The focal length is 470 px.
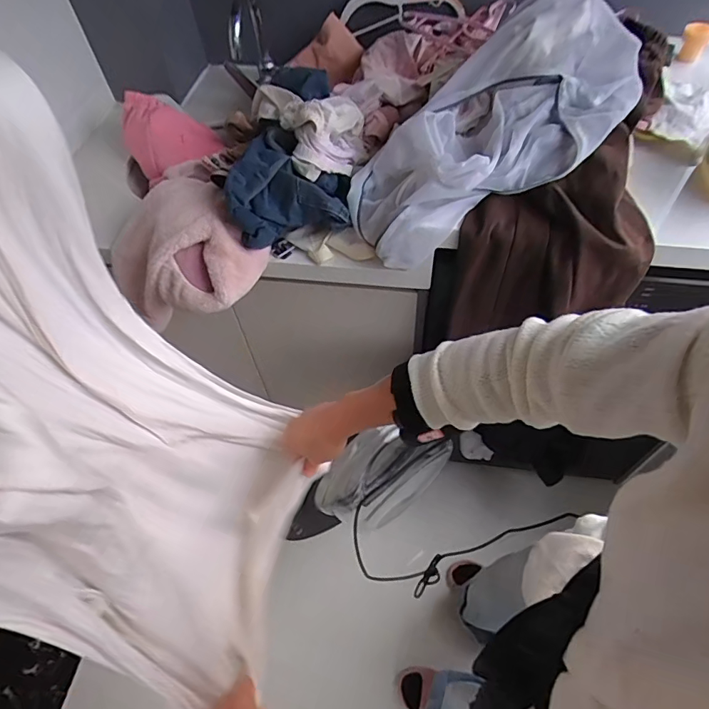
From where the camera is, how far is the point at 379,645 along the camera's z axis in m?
1.201

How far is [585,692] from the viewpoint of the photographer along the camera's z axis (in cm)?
27.8

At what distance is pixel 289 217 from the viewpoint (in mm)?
799

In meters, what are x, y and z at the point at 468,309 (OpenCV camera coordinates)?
(0.195, -0.076, 0.801)

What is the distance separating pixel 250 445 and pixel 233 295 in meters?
0.299

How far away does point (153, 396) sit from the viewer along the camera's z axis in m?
0.543

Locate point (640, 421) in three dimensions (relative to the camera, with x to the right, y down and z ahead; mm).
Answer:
(174, 41, 280)

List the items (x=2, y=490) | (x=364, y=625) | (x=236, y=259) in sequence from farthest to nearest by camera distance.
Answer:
(x=364, y=625), (x=236, y=259), (x=2, y=490)

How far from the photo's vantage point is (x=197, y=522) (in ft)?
1.901

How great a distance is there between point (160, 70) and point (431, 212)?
778mm

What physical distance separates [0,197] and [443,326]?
669mm

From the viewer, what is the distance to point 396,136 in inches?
33.51

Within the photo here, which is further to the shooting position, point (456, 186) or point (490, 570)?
point (490, 570)

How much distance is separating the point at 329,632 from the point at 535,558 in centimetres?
88.8

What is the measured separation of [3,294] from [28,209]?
74mm

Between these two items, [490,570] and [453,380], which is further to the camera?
[490,570]

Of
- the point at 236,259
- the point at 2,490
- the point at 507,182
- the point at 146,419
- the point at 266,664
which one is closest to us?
the point at 2,490

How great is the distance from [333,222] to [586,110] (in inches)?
16.39

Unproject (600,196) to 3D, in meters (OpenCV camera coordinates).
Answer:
(0.355, -0.227, 0.673)

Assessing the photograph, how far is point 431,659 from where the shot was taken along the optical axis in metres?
1.195

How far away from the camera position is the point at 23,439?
0.306 m

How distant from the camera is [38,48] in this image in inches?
40.02

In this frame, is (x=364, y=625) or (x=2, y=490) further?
(x=364, y=625)
